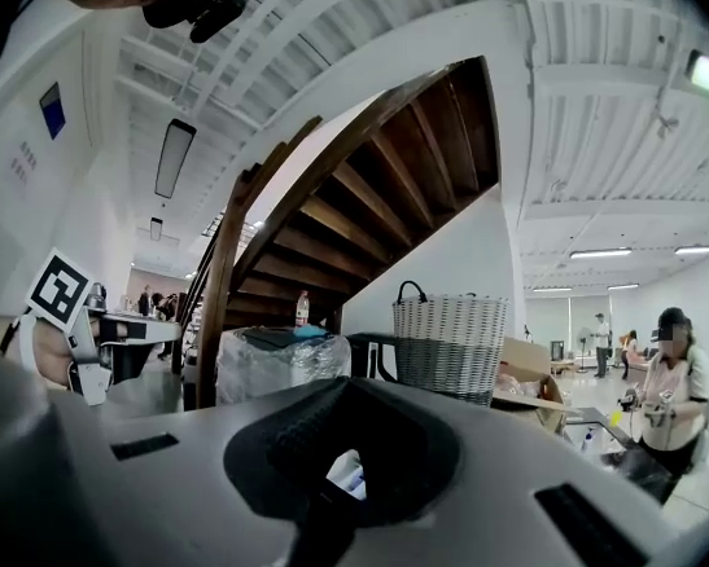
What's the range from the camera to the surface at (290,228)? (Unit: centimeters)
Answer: 130.2
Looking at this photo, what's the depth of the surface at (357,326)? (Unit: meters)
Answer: 2.221
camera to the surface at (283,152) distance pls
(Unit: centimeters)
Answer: 115.4
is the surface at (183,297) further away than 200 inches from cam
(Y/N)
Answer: N
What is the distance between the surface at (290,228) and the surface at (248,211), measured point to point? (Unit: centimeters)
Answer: 55.8
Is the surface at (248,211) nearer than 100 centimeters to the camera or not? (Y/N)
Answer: N
